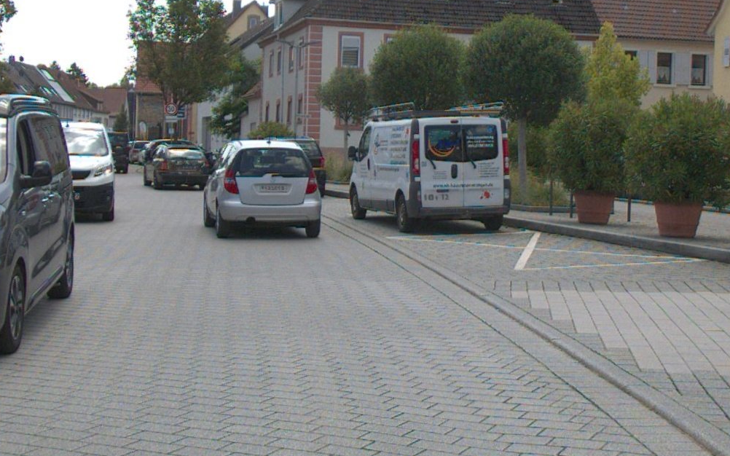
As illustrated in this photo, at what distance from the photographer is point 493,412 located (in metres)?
7.25

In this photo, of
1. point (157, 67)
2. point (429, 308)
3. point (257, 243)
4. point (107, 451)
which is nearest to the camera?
point (107, 451)

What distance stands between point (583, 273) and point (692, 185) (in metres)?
3.85

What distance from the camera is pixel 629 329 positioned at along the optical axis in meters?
10.2

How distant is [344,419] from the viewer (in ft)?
23.3

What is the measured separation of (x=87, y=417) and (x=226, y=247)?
1186 centimetres

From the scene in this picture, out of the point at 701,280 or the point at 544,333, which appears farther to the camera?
the point at 701,280

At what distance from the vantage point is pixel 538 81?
26347 mm

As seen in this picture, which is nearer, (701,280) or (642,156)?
(701,280)

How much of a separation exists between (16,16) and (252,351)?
1721cm

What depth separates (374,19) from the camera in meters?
56.7

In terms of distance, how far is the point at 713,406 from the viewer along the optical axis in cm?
729

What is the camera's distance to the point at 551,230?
66.8 ft

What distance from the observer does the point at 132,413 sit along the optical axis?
7.21m

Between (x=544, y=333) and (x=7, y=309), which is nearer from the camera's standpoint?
(x=7, y=309)

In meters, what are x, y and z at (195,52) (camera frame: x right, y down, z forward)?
(-8.09, -8.00, 56.13)

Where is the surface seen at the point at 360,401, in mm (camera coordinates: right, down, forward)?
(-25, 1050, 7587)

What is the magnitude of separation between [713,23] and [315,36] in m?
18.5

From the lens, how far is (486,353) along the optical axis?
30.7ft

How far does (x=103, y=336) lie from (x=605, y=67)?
37.7 m

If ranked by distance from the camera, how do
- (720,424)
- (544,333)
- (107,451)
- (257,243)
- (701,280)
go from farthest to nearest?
(257,243)
(701,280)
(544,333)
(720,424)
(107,451)

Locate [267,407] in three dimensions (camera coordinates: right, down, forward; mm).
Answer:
(-609, 1058, 7397)

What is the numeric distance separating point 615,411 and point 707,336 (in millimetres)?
2900
